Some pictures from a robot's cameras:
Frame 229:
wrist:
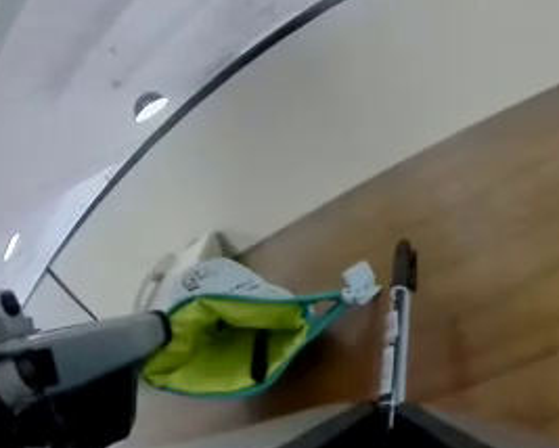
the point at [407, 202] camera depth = 34.4 cm
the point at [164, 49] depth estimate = 454.6 cm
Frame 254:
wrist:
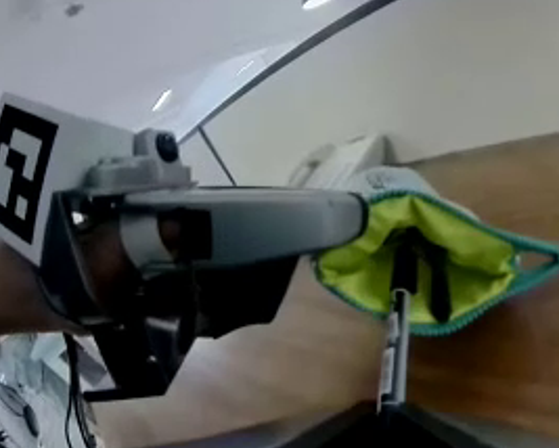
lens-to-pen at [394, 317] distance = 12.0 cm
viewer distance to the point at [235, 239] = 13.2 cm
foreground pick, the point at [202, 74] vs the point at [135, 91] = the point at [135, 91]
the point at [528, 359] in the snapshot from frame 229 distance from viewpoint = 11.0 cm
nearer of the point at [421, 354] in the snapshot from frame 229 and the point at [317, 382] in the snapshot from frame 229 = the point at [421, 354] in the snapshot from frame 229
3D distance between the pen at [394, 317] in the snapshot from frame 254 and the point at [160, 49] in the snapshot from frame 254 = 447.0 cm
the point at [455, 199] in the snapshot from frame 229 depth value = 27.5 cm
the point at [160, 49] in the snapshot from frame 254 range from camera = 373.9 cm
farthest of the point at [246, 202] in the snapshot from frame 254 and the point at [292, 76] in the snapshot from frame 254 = the point at [292, 76] in the snapshot from frame 254
